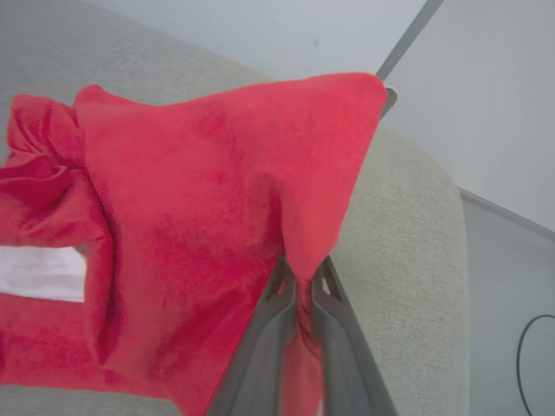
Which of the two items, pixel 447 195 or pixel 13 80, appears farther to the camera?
pixel 447 195

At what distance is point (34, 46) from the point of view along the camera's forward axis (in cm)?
23.5

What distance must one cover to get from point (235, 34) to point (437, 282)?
1.436 feet

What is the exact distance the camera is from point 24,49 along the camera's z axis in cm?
23.1

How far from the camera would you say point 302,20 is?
1.297 ft

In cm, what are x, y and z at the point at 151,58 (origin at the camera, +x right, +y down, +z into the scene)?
(-11.4, -13.7, 26.6)

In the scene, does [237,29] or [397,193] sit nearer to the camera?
[397,193]

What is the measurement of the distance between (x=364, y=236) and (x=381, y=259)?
0.03 meters

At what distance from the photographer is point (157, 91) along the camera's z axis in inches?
9.82

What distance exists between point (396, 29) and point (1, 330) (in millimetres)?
494

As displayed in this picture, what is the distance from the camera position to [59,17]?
0.848 feet

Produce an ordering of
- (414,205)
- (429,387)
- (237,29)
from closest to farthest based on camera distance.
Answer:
(429,387) → (414,205) → (237,29)

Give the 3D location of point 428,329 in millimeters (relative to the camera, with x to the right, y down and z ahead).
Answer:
(129, 104, 233)

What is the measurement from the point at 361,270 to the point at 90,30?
0.32 metres

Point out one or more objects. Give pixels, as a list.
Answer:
- garment (191, 203)

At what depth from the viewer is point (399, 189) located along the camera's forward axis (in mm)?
289

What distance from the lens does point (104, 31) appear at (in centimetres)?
26.6

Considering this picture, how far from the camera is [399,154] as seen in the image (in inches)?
12.30
